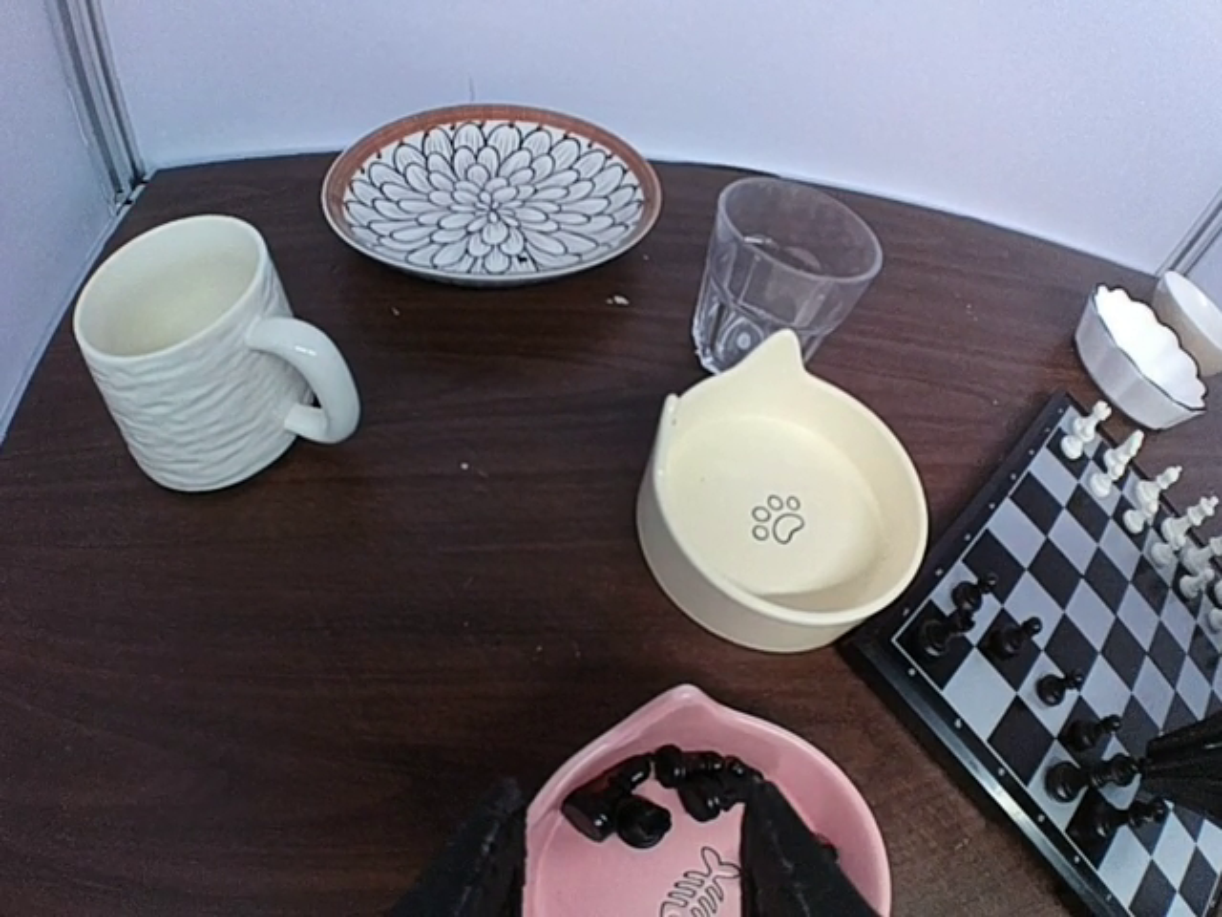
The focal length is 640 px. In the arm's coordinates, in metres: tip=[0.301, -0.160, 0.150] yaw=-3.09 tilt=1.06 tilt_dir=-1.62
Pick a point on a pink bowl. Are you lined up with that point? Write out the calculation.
Pink bowl: pixel (583, 877)
Where the gripper would land if it went straight down: (570, 845)
Offset right in the image ~ 0.005 m
Offset up in the image ~ -0.011 m
Image right, in the arm's axes = (cos(yaw), sin(yaw)) = (cos(-3.09), sin(-3.09)) = (-0.999, -0.052)
Image up, in the arm's axes = (-sin(yaw), cos(yaw)) = (0.052, -0.999)
Move = offset right * image right + offset up * image up = 0.005 * (-0.999, -0.052) + (-0.011) * (0.052, -0.999) = (-0.006, 0.011) m
New position = tip + move = (0.301, -0.160) + (-0.006, 0.011) = (0.295, -0.149) m
Length of the move = sqrt((-0.006)**2 + 0.011**2) = 0.013 m
Lined up (within 0.02 m)? 0.013 < 0.02, so yes
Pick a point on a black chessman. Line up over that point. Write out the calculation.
Black chessman: pixel (1083, 734)
Where the gripper would land if it went straight down: (570, 845)
Offset right in the image ~ 0.235 m
Offset up in the image ~ 0.029 m
Image right, in the arm's axes = (cos(yaw), sin(yaw)) = (cos(-3.09), sin(-3.09)) = (-0.999, -0.052)
Image up, in the arm's axes = (-sin(yaw), cos(yaw)) = (0.052, -0.999)
Move = offset right * image right + offset up * image up = 0.235 * (-0.999, -0.052) + 0.029 * (0.052, -0.999) = (-0.233, -0.041) m
New position = tip + move = (0.301, -0.160) + (-0.233, -0.041) = (0.068, -0.201) m
Length of the move = sqrt((-0.233)**2 + (-0.041)**2) = 0.237 m
Already lined up (within 0.02 m)? 0.237 >= 0.02, so no
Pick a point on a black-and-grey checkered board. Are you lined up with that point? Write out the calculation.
Black-and-grey checkered board: pixel (1072, 568)
Where the gripper would land if it went straight down: (570, 845)
Offset right in the image ~ 0.265 m
Offset up in the image ~ 0.123 m
Image right, in the arm's axes = (cos(yaw), sin(yaw)) = (cos(-3.09), sin(-3.09)) = (-0.999, -0.052)
Image up, in the arm's axes = (-sin(yaw), cos(yaw)) = (0.052, -0.999)
Move = offset right * image right + offset up * image up = 0.265 * (-0.999, -0.052) + 0.123 * (0.052, -0.999) = (-0.258, -0.137) m
New position = tip + move = (0.301, -0.160) + (-0.258, -0.137) = (0.043, -0.297) m
Length of the move = sqrt((-0.258)**2 + (-0.137)**2) = 0.292 m
Lined up (within 0.02 m)? 0.292 >= 0.02, so no
